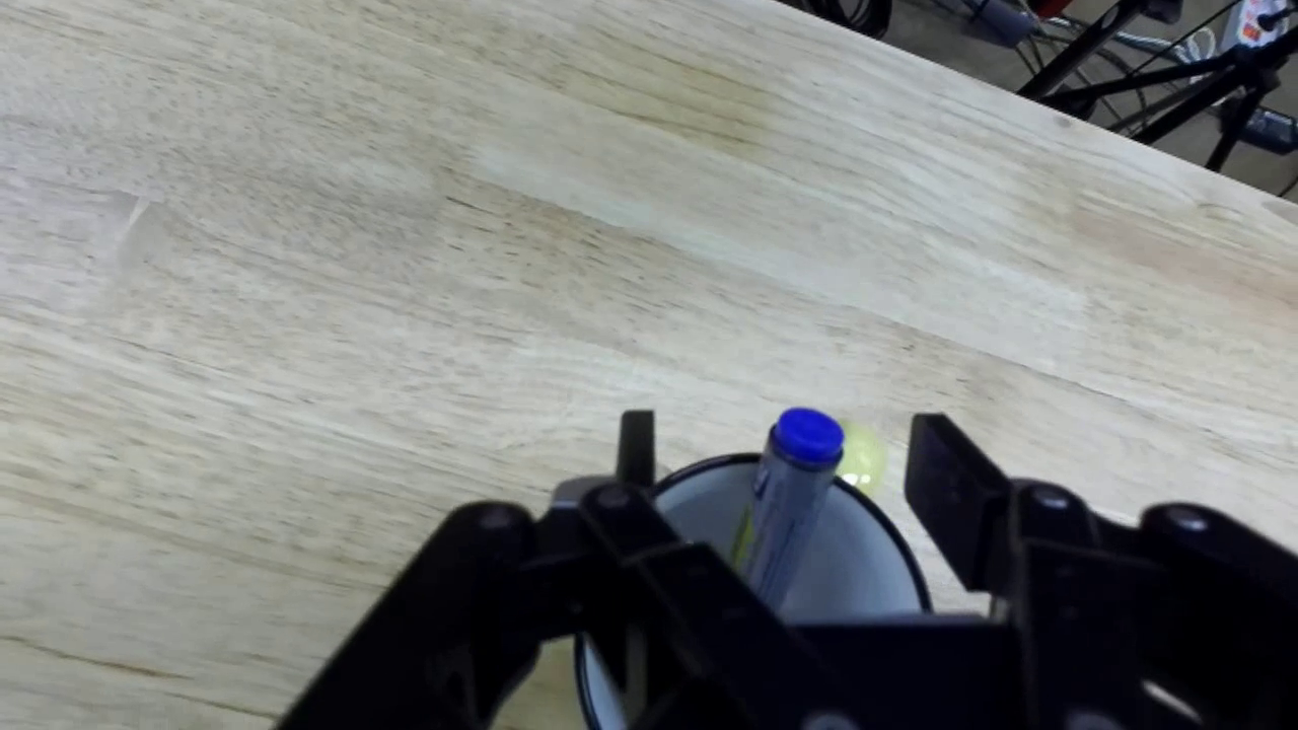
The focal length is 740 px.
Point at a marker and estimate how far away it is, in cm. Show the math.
Pixel: (786, 506)
Edge pixels: (755, 497), (817, 518)
Apparent span = √((817 - 755)² + (518 - 497)²) = 65 px
Actual span ≈ 1.6 cm
Distance from the camera = focal length · actual span / apparent span = 740 · 1.6 / 65 = 18.2 cm
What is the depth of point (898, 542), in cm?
21.2
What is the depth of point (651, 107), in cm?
32.1
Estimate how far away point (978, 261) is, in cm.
33.6
